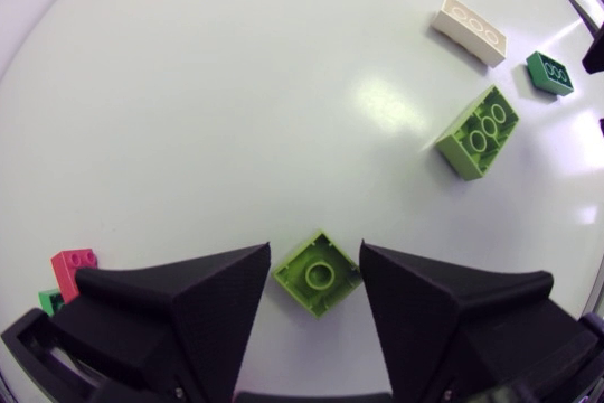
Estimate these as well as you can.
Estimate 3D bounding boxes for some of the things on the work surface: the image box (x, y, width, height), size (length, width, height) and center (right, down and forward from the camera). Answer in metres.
- lime green toy brick: [436, 86, 83, 94]; [0.072, 0.035, 0.023]; [0.113, -0.042, 0.127] m

